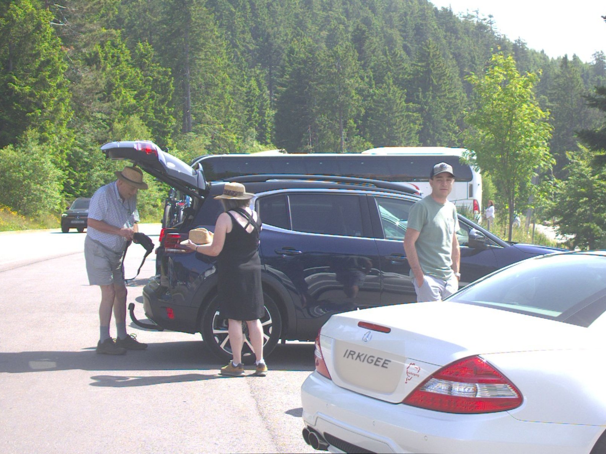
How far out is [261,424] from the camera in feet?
28.5

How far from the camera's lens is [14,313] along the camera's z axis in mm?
15687

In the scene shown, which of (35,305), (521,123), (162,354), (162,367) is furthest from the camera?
(521,123)

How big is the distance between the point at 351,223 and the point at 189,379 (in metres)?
2.68

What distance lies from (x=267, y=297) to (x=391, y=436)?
5.04 m

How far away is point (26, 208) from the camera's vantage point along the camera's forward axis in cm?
7179

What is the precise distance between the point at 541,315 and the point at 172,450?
282cm

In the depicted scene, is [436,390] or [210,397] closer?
[436,390]

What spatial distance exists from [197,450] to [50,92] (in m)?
73.5

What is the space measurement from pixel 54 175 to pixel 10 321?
5927 cm

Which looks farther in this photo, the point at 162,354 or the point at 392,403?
the point at 162,354

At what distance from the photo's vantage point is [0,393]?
32.0 feet

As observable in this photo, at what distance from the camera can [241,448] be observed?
25.5 feet

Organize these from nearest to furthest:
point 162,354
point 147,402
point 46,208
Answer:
point 147,402
point 162,354
point 46,208

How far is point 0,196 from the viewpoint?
70918mm

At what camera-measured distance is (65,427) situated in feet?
27.7

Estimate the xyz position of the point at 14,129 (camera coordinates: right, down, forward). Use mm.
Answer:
(-17620, -5936, 79495)

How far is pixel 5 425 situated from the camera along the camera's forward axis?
847 cm

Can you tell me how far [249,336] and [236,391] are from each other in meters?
0.81

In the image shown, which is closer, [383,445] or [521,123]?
[383,445]

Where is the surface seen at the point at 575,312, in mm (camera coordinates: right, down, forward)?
(1177, 366, 5584)

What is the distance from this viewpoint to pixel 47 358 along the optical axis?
11.8 m

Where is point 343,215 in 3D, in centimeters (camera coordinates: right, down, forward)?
(39, -11, 1255)
